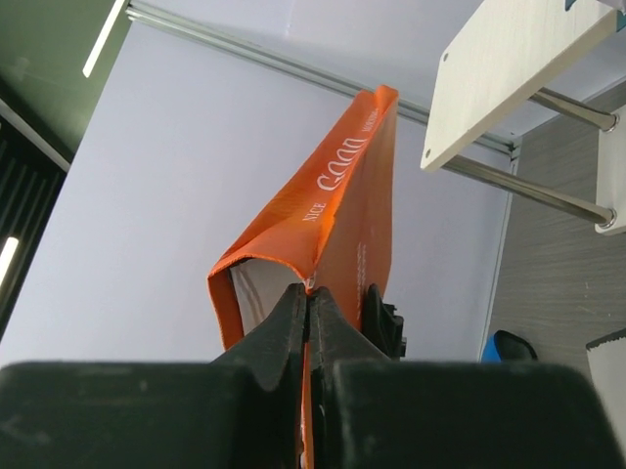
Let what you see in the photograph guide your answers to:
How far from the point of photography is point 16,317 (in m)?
0.80

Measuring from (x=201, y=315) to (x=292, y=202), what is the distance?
74.3 centimetres

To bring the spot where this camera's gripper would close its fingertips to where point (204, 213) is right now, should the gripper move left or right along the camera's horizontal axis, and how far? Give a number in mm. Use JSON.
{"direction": "left", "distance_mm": 226}

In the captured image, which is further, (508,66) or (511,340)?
(511,340)

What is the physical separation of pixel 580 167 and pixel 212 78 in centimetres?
77.0

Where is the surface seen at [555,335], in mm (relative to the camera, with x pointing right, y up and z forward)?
(410, -171, 706)

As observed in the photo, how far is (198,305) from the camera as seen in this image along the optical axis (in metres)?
0.86

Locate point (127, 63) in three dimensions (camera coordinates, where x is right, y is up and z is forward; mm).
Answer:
(-399, 370, 912)

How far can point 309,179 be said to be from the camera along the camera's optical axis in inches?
7.59

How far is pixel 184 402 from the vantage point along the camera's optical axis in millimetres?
31

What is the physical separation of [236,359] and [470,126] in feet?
1.46

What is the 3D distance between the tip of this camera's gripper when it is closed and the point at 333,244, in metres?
0.02

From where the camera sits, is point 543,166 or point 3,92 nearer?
point 543,166

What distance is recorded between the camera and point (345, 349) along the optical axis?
0.09m

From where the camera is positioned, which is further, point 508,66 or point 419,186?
point 419,186

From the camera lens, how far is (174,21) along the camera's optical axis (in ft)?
3.01

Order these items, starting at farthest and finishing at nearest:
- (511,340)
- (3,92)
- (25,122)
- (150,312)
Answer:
(25,122) → (3,92) → (150,312) → (511,340)

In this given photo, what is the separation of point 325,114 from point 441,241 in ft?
1.33

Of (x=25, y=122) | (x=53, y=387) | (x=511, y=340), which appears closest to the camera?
(x=53, y=387)

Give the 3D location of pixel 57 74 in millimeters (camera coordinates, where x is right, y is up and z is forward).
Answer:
(-1124, 703, 1859)

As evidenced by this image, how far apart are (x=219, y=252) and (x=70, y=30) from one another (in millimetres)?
1290

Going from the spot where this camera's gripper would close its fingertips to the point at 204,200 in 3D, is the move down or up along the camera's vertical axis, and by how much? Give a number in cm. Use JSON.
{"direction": "up", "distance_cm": 9.1}

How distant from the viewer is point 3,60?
177.7 cm

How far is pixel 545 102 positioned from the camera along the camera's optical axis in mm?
621

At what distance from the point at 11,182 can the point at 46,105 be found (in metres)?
0.70

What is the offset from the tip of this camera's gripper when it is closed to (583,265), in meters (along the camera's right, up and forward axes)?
(0.450, -0.031, 0.542)

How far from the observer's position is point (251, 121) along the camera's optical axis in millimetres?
951
